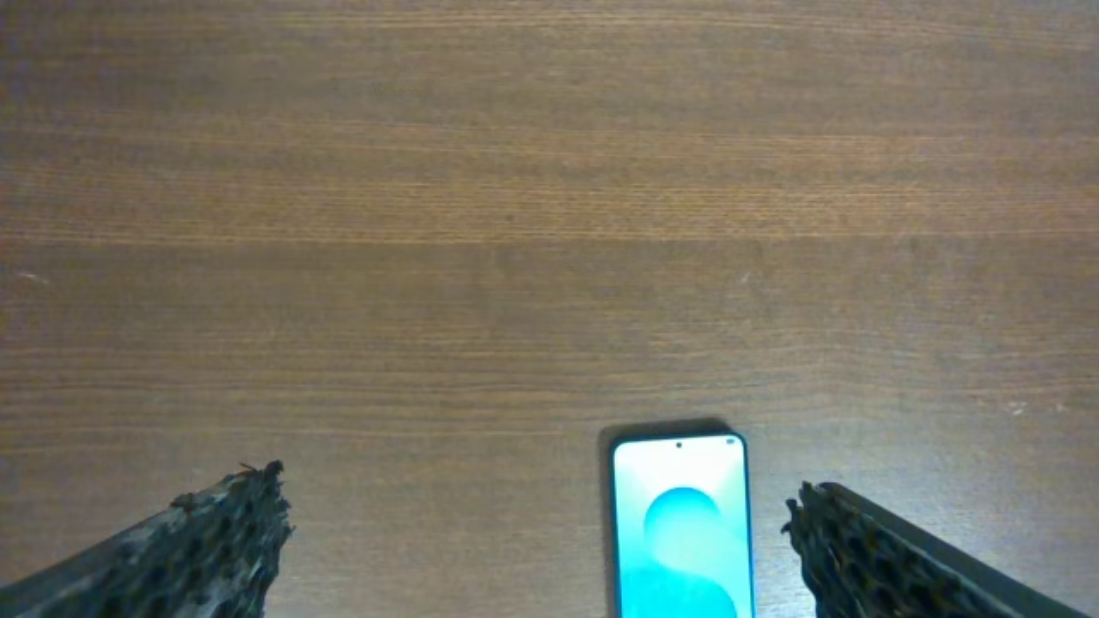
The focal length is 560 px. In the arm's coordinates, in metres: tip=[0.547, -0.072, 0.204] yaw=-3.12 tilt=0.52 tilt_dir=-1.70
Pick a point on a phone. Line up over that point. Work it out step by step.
Phone: pixel (680, 521)
Spot straight below the gripper: (515, 392)
Error right in the image ≈ 0.090 m
Error up in the image ≈ -0.068 m
Image right, in the arm's axes = (cos(yaw), sin(yaw)) = (cos(-3.12), sin(-3.12)) = (-1.000, -0.022)
Image up, in the arm's axes = (-sin(yaw), cos(yaw)) = (0.022, -1.000)
Move = error right × image right + error up × image up = 0.090 × (-1.000, -0.022) + (-0.068) × (0.022, -1.000) = (-0.091, 0.066) m
Goal = tip + move = (0.547, -0.072) + (-0.091, 0.066) = (0.456, -0.006) m
Distance to move = √((-0.091)² + 0.066²) = 0.112 m
Lined up already (within 0.02 m)? 0.112 ≥ 0.02, so no
